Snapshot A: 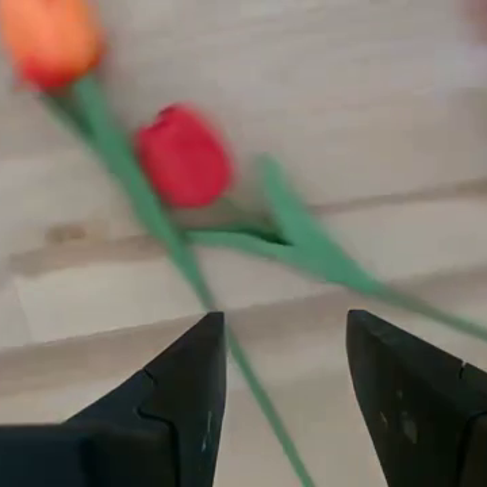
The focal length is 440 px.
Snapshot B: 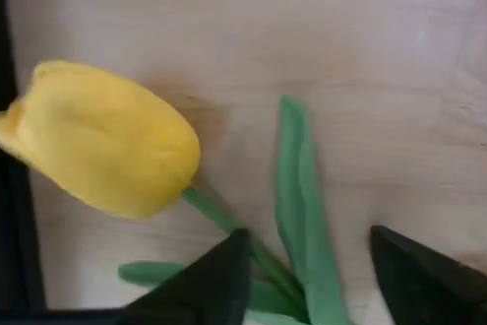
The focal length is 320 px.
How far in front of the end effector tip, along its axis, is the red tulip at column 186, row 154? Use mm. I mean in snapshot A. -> 98
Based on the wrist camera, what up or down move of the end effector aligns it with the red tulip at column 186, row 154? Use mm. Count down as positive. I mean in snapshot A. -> -28
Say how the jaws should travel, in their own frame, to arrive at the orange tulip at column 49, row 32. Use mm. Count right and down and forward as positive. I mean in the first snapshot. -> [-85, -76, 89]
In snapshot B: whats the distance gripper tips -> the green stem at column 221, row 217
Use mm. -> 31
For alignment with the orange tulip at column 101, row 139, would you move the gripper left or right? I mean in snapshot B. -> left
